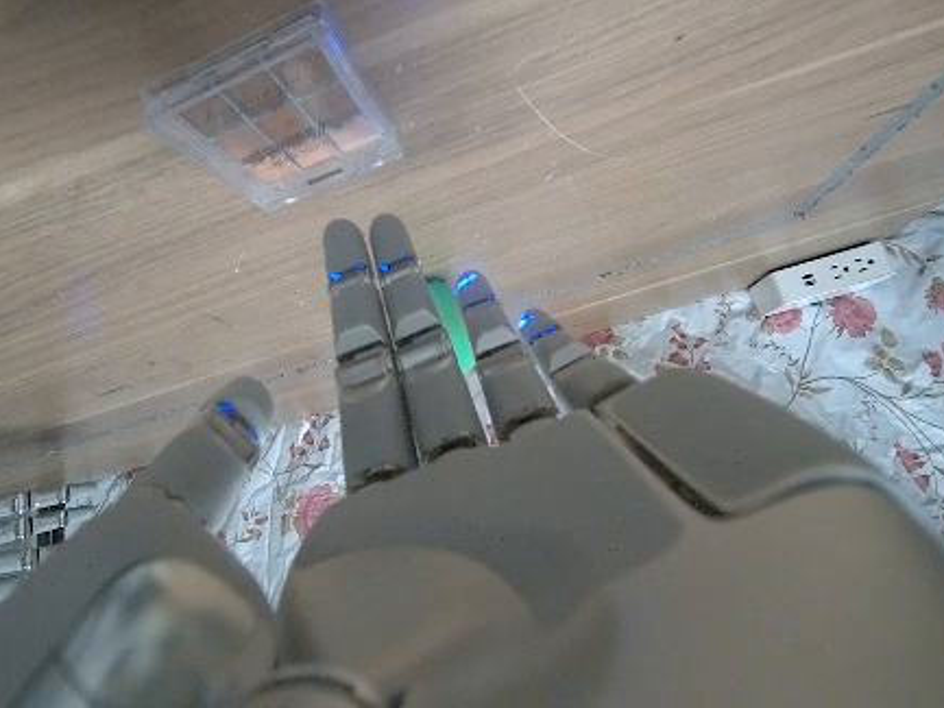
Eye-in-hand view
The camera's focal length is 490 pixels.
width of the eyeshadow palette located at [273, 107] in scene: 7.1 cm
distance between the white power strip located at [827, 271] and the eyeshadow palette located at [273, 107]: 72.6 cm
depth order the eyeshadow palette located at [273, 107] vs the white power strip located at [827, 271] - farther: the white power strip
